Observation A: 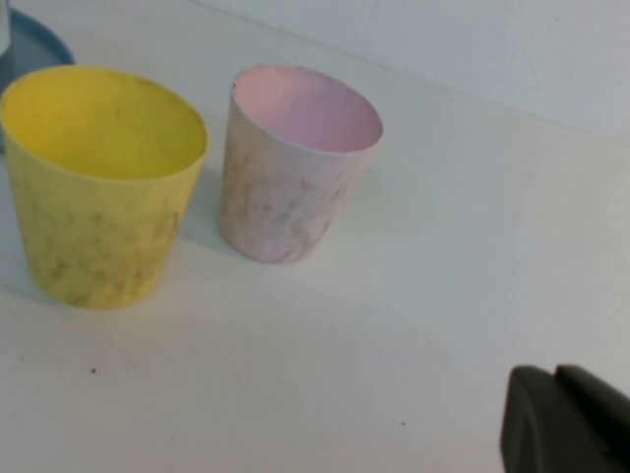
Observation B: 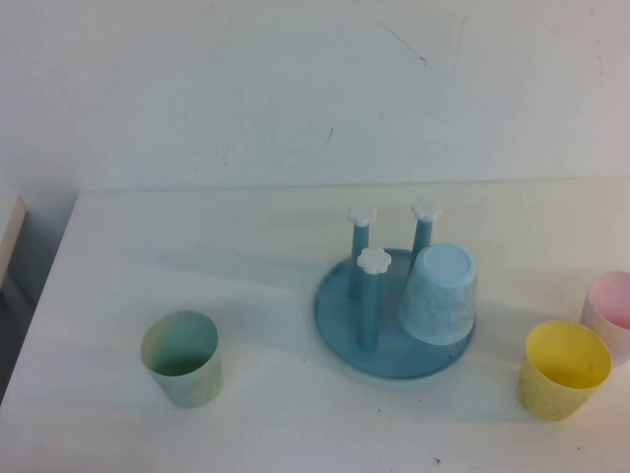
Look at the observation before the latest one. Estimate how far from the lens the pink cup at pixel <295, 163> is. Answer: 12.2 inches
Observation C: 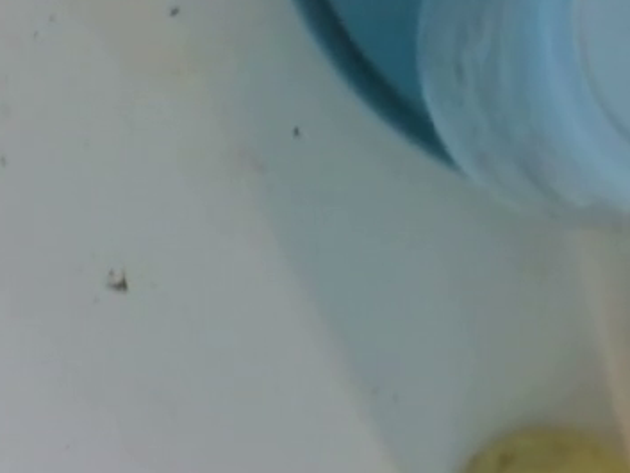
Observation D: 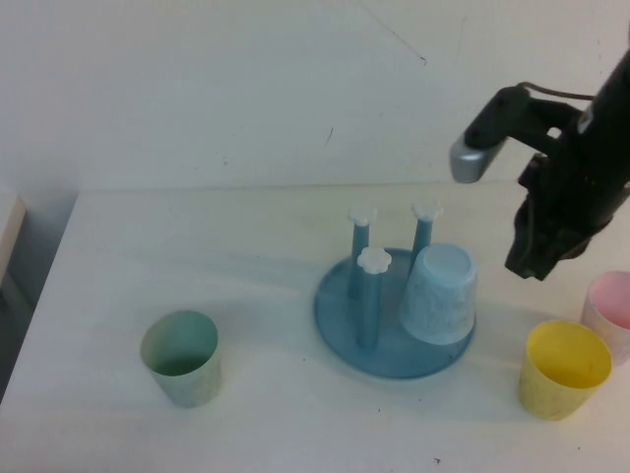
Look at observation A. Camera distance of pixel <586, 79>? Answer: 26.3 inches
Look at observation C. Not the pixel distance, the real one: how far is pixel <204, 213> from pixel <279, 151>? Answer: 1.1 inches
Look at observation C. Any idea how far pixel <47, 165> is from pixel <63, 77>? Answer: 1.0 inches
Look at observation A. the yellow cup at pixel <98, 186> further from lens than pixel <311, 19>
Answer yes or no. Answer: no
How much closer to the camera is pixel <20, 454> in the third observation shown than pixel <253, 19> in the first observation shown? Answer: 13.3 inches
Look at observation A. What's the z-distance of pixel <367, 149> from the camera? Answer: 12.5 inches
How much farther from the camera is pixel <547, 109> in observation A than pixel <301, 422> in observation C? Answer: 14.7 inches
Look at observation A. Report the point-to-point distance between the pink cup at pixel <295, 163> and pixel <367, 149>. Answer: 1.6 inches
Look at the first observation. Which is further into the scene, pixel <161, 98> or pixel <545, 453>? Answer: pixel <161, 98>
